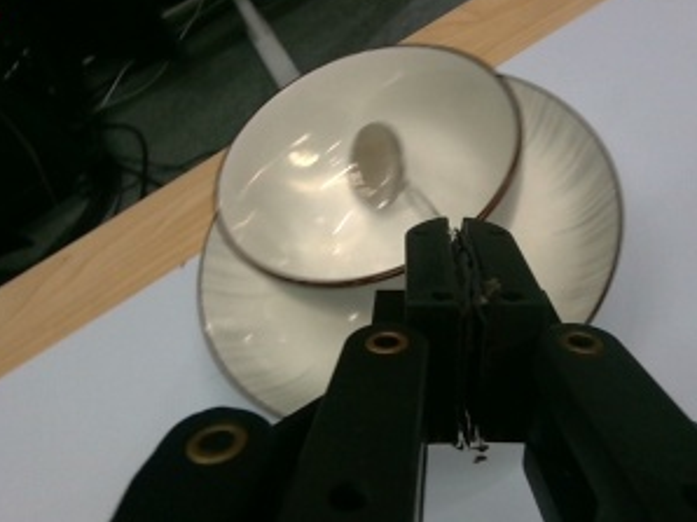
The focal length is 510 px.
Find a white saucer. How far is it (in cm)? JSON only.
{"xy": [281, 324], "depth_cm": 22.1}
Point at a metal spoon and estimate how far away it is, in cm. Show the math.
Pixel: (377, 172)
Opposite edges: (359, 195), (403, 170)
Span in pixels = sqrt((403 - 359)^2 + (195 - 170)^2) = 51 px
True span: about 2.2 cm
Depth = focal length * true span / span in pixels = 510 * 2.2 / 51 = 22.0 cm
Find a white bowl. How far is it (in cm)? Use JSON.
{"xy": [305, 230], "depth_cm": 21.3}
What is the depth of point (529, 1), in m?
0.346
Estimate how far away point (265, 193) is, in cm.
20.5
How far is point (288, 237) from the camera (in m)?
0.205
